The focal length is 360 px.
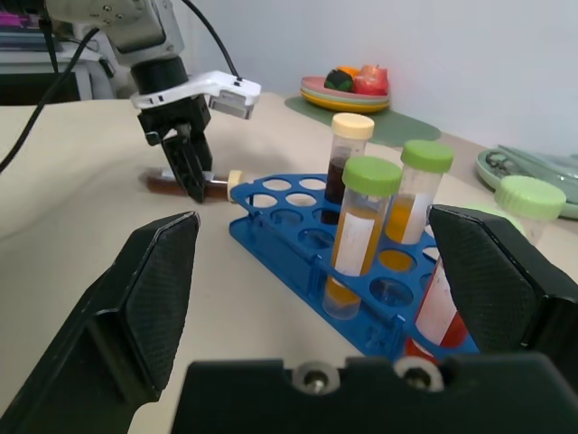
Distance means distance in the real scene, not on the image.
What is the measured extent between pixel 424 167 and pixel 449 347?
114 millimetres

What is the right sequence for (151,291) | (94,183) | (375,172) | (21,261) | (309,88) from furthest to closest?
(309,88) → (94,183) → (21,261) → (375,172) → (151,291)

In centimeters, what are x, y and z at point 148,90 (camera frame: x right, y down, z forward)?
(-12.8, -11.8, 33.5)

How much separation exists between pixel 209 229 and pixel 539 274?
29.9 cm

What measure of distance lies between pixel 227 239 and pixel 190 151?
0.325 feet

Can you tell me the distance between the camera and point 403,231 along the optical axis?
27.1cm

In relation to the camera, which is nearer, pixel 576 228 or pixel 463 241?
pixel 463 241

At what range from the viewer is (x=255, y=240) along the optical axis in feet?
1.052

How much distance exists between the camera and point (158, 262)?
0.074m

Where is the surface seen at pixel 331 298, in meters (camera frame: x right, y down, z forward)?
(0.034, 0.058, 0.252)

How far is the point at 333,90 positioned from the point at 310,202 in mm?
440

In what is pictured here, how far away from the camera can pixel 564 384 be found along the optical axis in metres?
0.046

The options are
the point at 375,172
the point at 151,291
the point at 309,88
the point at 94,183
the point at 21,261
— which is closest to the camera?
the point at 151,291

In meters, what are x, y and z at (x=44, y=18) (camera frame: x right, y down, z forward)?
(-0.211, -0.174, 0.309)

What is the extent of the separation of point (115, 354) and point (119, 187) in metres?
0.362

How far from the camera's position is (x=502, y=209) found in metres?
0.200

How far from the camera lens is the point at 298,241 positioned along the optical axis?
26.5cm

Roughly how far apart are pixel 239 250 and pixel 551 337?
0.272 meters

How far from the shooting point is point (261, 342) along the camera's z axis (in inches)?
9.38

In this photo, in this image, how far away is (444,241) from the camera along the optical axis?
0.307ft

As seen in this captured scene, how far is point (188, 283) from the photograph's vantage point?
0.092 meters

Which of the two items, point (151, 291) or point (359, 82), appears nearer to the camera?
point (151, 291)

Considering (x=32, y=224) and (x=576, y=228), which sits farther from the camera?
(x=576, y=228)
